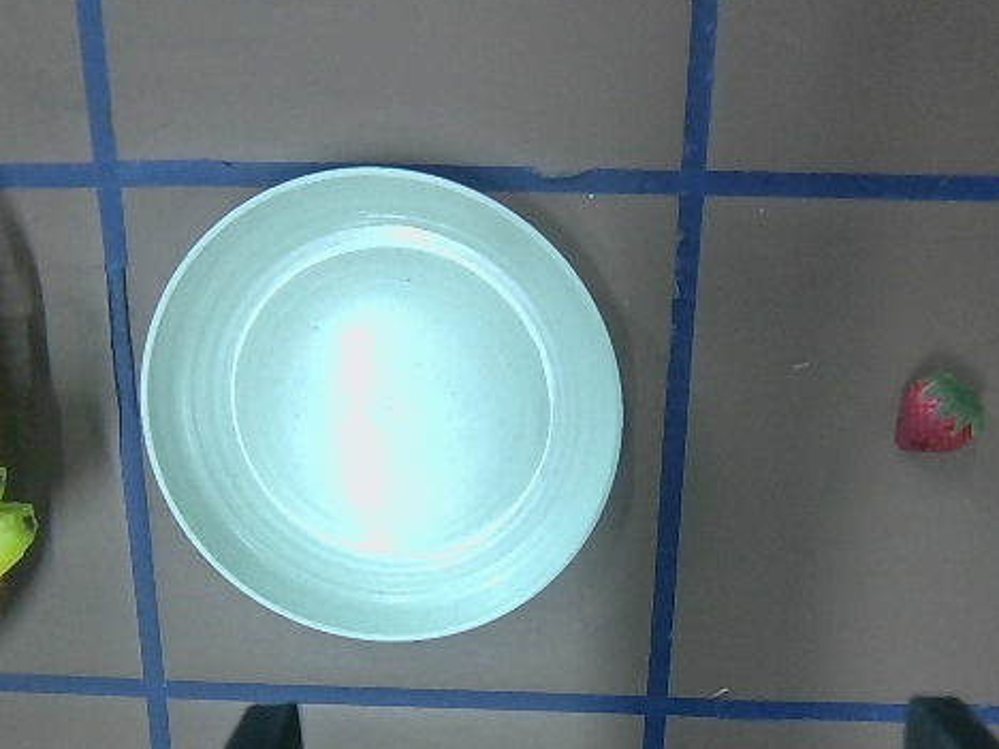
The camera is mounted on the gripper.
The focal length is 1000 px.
[request] Would a photo of the pale mint plate near [381, 385] taken from the same distance as one of the strawberry near [942, 412] show it larger?
[reply] yes
[request] Would a computed width ratio of the pale mint plate near [381, 385] over the strawberry near [942, 412] below one be a mistake?
[reply] yes
